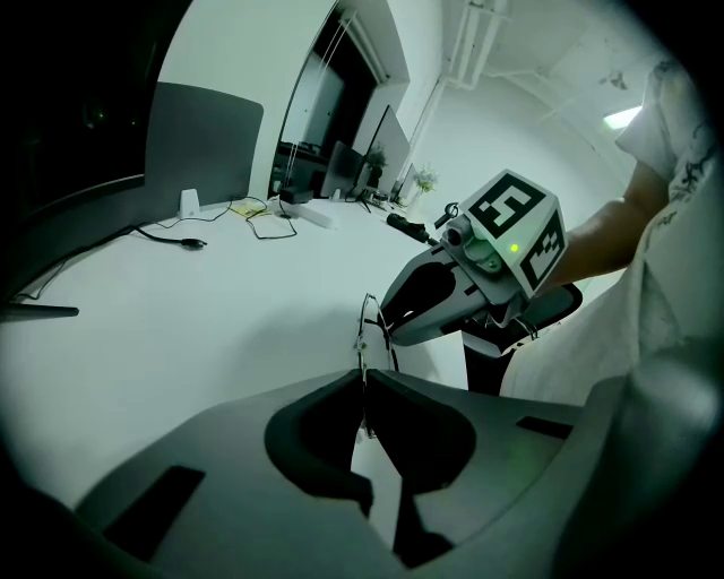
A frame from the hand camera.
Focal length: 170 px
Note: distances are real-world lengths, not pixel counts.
### Could you work out the distance between the spot at 327,368 and the spot at 240,178? A rough figure will do.
46 cm

### Depth to the spot at 240,178, please. A rough figure will do.
32 cm

### How far apart are the spot at 393,224 and the spot at 279,299 in real space, point to point? A rough figure will do.
66 cm

### I'd like to know the distance between the spot at 351,300 and the spot at 293,277. A rough figure will do.
9 cm

